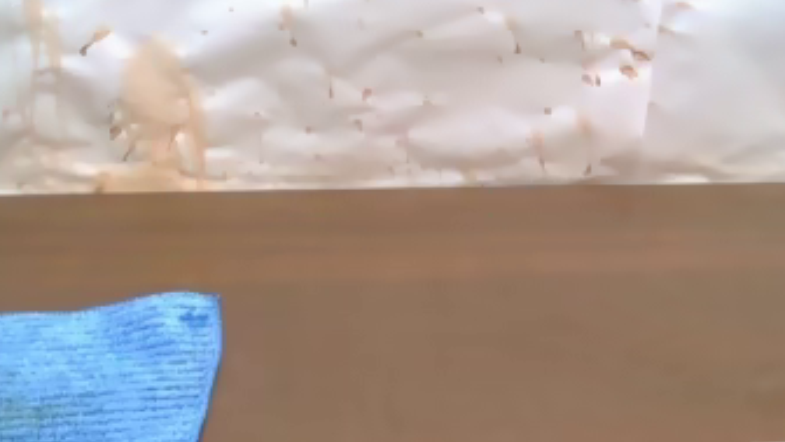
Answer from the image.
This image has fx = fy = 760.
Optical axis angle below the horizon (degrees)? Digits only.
26
